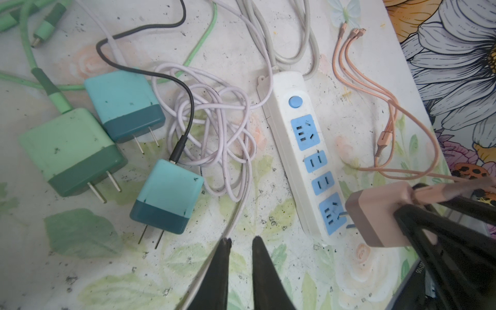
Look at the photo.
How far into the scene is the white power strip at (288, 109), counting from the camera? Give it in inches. 7.6 in
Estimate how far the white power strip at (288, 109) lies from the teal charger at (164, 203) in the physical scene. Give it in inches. 5.8 in
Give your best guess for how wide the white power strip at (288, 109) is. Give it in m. 0.055 m
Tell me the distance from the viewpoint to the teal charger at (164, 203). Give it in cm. 13.0 cm
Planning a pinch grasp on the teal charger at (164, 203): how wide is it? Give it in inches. 1.6 in
